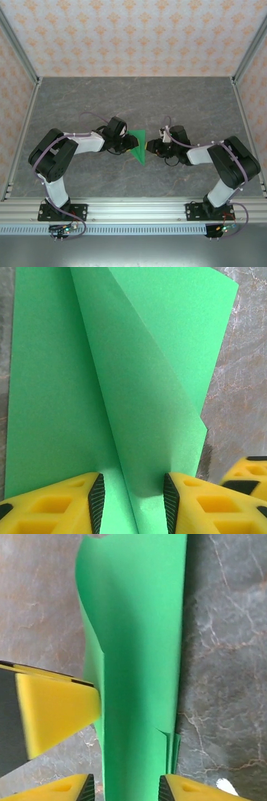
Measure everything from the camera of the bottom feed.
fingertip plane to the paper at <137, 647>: 0.05 m.
